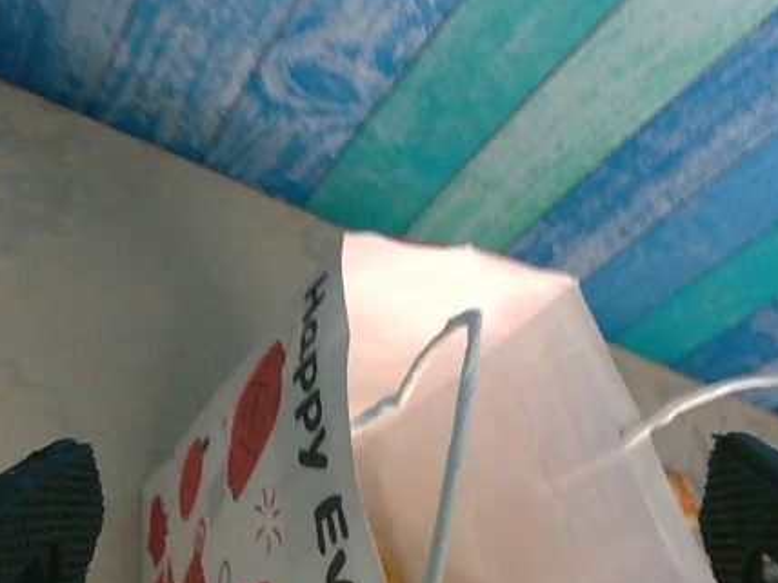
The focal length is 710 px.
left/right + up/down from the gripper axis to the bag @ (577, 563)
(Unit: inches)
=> 2.8 to the right, then 6.9 down
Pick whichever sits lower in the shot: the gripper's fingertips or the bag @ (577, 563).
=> the bag @ (577, 563)
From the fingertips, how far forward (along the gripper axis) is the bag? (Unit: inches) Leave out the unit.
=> 4.8
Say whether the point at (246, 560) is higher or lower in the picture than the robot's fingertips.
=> lower
